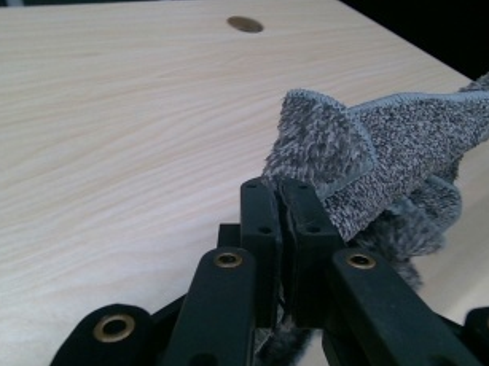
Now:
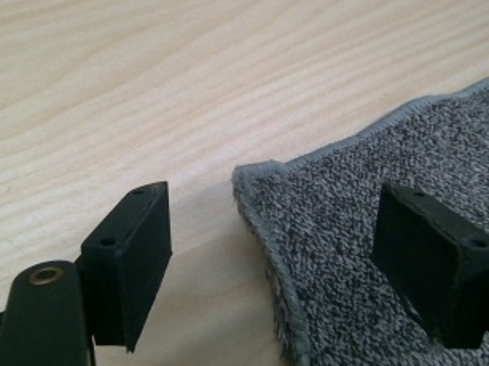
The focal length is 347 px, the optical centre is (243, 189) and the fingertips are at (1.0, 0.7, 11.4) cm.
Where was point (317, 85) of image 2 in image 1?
[185, 169]
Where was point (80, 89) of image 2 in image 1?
[31, 170]
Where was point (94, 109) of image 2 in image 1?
[39, 181]
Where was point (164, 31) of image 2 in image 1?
[90, 137]
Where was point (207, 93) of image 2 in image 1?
[115, 173]
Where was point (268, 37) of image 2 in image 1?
[157, 142]
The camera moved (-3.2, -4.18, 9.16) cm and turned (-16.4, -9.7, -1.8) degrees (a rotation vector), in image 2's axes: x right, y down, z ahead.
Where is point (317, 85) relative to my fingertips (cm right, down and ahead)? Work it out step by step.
Same point in image 1: (185, 169)
Lens distortion: small
Corrected for the turn = (185, 169) rotated by (16.4, 9.7, 1.8) degrees = (245, 65)
Disparity in x = 245 - 317 = -72 px
Pixels from centre = 245 - 243 = 2 px
Depth = (focal length · move right - pixels from centre · move ahead) / disparity = (347 · (-3.2) - 2 · 9.16) / (-72) = (-1110.4 - 18.32) / (-72) = -1128.72 / (-72) = 15.7 cm
Right of the camera = (x - centre x) · depth / focal length = (317 - 243) · 15.7 / 347 = 3.3 cm
Down from the camera = (y - centre y) · depth / focal length = (85 - 189) · 15.7 / 347 = -4.7 cm
Offset = (right, down, depth) - fingertips = (3.3, -4.7, 15.7) - (1.0, 0.7, 11.4) = (2.3, -5.4, 4.3) cm
If I closed now, would that point be between the fingertips? no
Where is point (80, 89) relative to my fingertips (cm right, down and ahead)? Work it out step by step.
Same point in image 1: (31, 170)
Lens distortion: small
Corrected for the turn = (31, 170) rotated by (16.4, 9.7, 1.8) degrees = (98, 66)
Disparity in y = 66 - 89 = -23 px
Pixels from centre = 66 - 189 = -123 px
Depth = (focal length · move down - pixels from centre · move ahead) / disparity = (347 · (-4.18) - (-123) · 9.16) / (-23) = (-1450.46 - (-1126.68)) / (-23) = -323.78 / (-23) = 14.1 cm
Right of the camera = (x - centre x) · depth / focal length = (80 - 243) · 14.1 / 347 = -6.6 cm
Down from the camera = (y - centre y) · depth / focal length = (89 - 189) · 14.1 / 347 = -4.1 cm
Offset = (right, down, depth) - fingertips = (-6.6, -4.1, 14.1) - (1.0, 0.7, 11.4) = (-7.6, -4.8, 2.7) cm
If I closed now, would that point be between the fingertips? no
